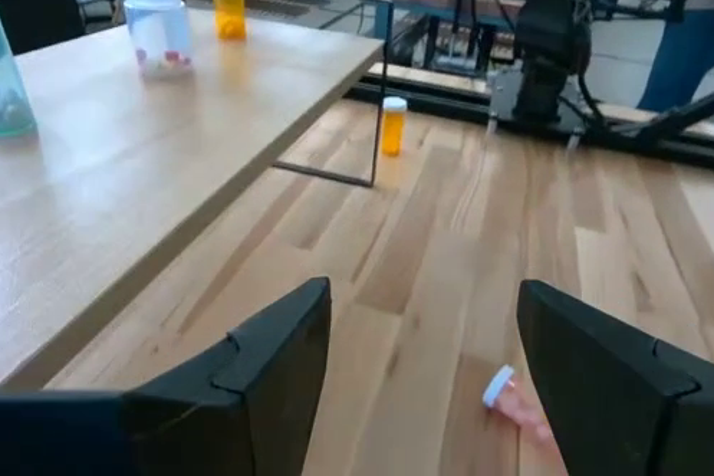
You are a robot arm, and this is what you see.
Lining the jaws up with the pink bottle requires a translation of 0.06 meters right and 0.14 meters down.
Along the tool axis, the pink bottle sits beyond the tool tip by 0.13 meters.
